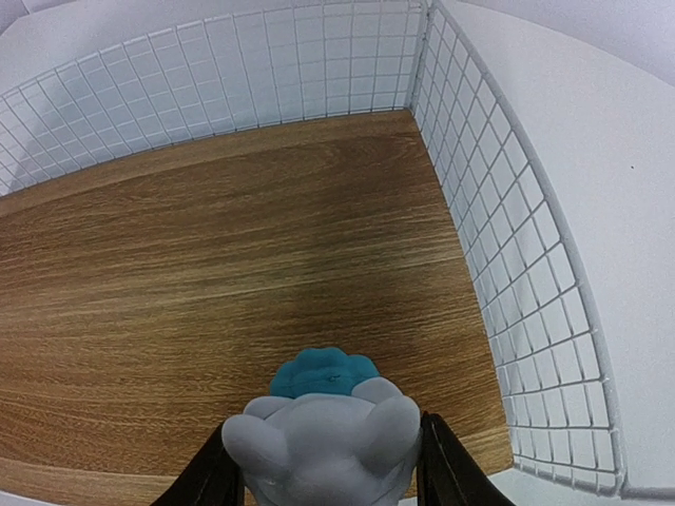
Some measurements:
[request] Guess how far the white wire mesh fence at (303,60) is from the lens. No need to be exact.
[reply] 16 cm
